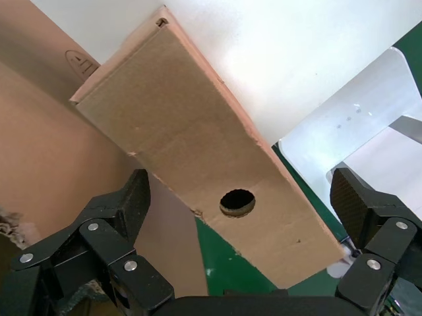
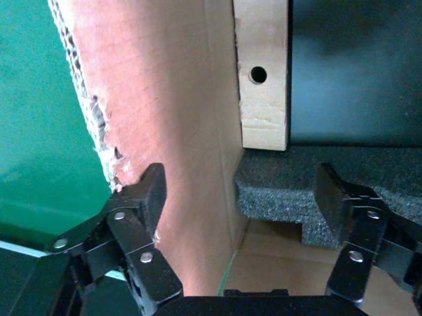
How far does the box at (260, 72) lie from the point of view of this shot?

29.9 cm

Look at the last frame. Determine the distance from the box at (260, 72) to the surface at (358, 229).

22.7 cm

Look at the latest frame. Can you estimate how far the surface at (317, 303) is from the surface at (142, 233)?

6.2 cm

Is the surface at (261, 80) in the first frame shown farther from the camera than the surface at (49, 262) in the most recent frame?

yes

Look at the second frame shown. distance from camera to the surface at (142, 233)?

10.3 cm

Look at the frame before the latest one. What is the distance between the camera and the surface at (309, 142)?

79.7 cm

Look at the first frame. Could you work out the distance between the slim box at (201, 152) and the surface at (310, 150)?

73.5 cm

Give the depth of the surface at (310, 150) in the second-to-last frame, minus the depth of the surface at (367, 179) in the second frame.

53.5 cm

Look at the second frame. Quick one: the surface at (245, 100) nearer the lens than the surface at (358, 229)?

no

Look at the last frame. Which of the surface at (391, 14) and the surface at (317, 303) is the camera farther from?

the surface at (391, 14)

